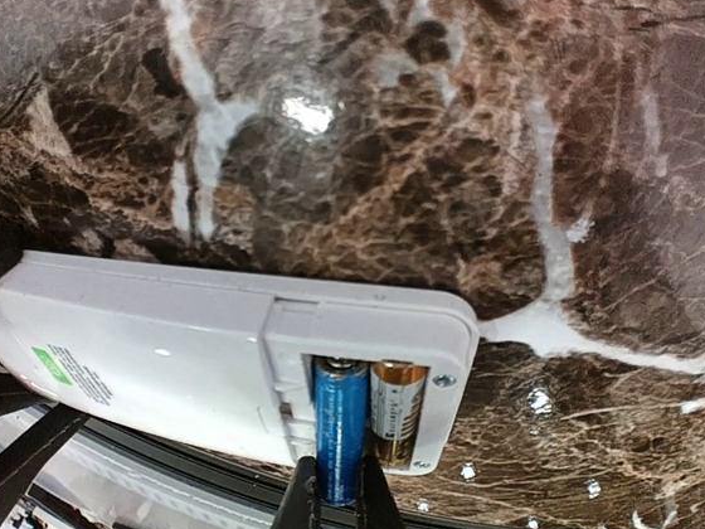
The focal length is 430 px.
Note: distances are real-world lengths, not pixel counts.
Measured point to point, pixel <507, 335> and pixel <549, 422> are 3.6 centimeters apart.
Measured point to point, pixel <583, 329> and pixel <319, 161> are 5.7 centimeters apart.
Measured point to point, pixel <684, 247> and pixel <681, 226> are 0.5 centimeters apart.
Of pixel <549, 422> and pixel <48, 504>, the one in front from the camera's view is pixel <549, 422>.
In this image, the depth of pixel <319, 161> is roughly 6.3 centimeters.
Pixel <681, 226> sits 5.6 centimeters from the camera.
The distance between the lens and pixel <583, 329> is 7.4 centimeters.
